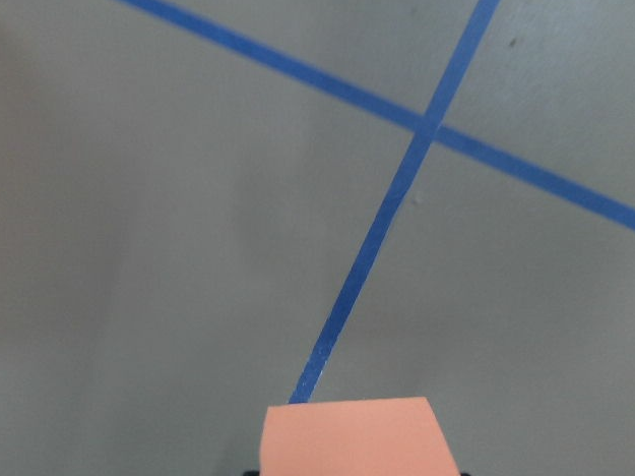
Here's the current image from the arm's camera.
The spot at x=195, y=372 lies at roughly 0.301 meters from the camera.
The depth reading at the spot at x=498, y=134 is 0.286 meters.
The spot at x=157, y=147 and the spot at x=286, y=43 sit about 0.100 meters from each other.
